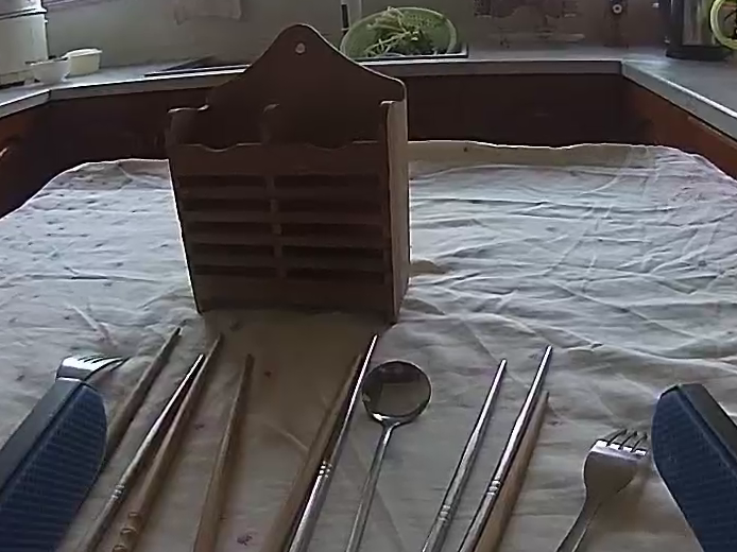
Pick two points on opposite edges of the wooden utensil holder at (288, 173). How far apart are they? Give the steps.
Actual size: about 19.1 cm
Edge pixels: (287, 28), (287, 307)
Apparent size = 307 - 28 = 279 px
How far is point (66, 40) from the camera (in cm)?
213.2
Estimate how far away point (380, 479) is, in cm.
27.1
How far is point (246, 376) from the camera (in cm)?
35.2
